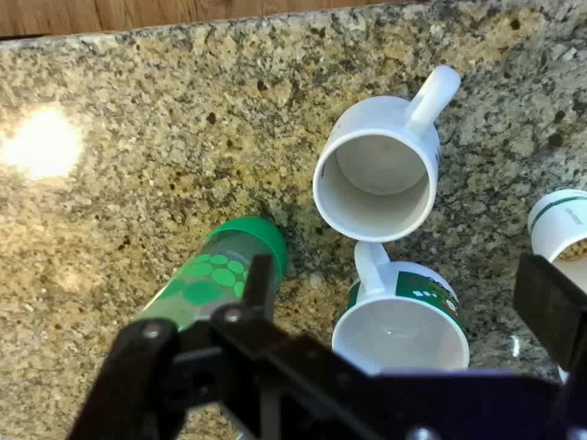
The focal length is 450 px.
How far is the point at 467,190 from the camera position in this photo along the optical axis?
40.5cm

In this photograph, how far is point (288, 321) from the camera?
51.8 centimetres

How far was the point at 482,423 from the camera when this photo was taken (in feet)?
0.270

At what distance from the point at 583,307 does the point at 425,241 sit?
317 mm

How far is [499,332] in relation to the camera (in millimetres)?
455

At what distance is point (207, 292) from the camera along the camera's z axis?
13.25 inches

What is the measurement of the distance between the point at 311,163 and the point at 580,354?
0.353 m

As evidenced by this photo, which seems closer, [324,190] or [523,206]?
[324,190]

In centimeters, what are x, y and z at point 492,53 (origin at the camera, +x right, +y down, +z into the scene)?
(16.0, -13.4, 35.5)

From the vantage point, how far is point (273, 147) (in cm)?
43.6

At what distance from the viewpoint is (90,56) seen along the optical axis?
1.457ft

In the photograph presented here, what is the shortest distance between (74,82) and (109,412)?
1.494ft

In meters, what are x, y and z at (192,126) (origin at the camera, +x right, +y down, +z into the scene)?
(-0.100, -0.093, 0.448)

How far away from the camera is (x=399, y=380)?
0.307 ft

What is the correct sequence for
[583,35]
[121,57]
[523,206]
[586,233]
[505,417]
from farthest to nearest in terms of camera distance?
1. [121,57]
2. [523,206]
3. [583,35]
4. [586,233]
5. [505,417]

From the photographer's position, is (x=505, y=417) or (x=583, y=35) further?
(x=583, y=35)

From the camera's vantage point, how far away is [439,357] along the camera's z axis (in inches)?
16.81

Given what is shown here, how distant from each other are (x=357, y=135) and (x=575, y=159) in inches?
8.10

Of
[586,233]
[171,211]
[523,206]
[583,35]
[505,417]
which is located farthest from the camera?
[171,211]

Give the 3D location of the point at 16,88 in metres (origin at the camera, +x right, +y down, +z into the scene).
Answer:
(-0.289, -0.137, 0.480)

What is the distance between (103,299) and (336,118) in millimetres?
382

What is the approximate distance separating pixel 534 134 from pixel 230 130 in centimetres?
27.3

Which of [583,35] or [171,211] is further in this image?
[171,211]
